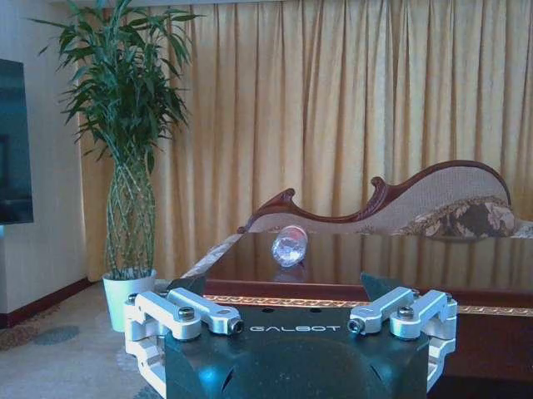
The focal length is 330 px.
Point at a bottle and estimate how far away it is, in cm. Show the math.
Position in the image: (289, 247)
Edge pixels: (278, 233), (302, 258)
Apparent size = √((302 - 278)² + (258 - 233)²) = 35 px
Physical size ≈ 6.7 cm
Distance from the camera = focal length · physical size / apparent size = 330 · 6.7 / 35 = 63.2 cm
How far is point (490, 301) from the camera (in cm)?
51.2
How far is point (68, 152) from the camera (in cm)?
264.4
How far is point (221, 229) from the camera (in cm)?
275.4
